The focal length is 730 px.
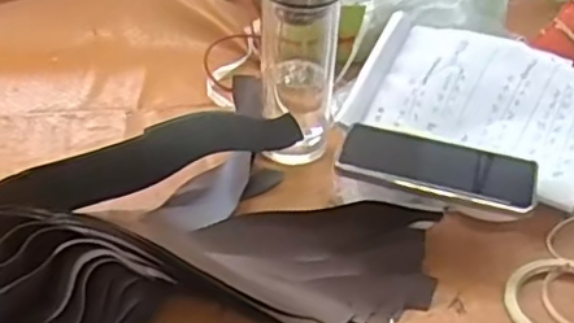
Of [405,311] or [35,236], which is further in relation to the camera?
[405,311]

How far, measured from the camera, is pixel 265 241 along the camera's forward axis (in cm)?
60.5

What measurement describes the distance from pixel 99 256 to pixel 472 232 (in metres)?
0.33

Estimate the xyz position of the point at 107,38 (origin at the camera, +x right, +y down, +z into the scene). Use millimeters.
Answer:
(-235, -159, 950)

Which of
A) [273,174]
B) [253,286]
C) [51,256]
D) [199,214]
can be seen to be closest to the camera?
[51,256]

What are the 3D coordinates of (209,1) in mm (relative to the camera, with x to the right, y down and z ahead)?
(-102, -205, 961)

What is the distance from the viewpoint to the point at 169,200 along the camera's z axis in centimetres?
66.7

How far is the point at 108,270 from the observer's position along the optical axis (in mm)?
499

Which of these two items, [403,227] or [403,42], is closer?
[403,227]

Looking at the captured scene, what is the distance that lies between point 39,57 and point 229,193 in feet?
1.41

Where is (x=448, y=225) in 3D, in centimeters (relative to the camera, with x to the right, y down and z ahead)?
(14.4, 5.8, 65.9)

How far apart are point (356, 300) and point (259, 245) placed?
9.2 centimetres

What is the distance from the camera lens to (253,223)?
0.62 m

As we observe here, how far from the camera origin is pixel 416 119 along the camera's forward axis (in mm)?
716

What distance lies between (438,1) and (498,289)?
0.34m

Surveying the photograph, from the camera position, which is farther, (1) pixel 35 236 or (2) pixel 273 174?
(2) pixel 273 174

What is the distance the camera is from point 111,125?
76.2 cm

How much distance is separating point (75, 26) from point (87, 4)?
33mm

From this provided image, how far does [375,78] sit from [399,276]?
0.23m

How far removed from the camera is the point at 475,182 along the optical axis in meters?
0.62

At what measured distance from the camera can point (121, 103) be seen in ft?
2.75

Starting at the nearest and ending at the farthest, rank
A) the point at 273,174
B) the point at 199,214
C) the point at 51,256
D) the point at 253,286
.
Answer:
the point at 51,256 → the point at 253,286 → the point at 199,214 → the point at 273,174

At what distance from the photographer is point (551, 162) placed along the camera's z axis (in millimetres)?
663
